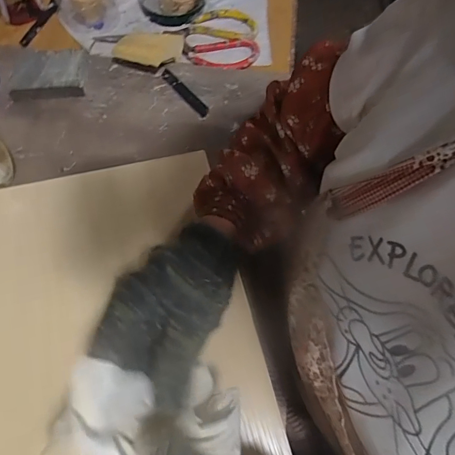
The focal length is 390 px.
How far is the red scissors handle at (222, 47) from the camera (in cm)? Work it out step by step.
Endpoints: (189, 54), (259, 54)
Real size ≈ 9.9 cm
Size in pixels = 259 − 189 = 70 px
Depth = focal length × real size / size in pixels = 390 × 9.9 / 70 = 55.2 cm
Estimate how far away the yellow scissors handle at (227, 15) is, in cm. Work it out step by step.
Endpoints: (190, 27), (257, 27)
Real size ≈ 10.0 cm
Size in pixels = 257 − 190 = 67 px
Depth = focal length × real size / size in pixels = 390 × 10.0 / 67 = 58.2 cm
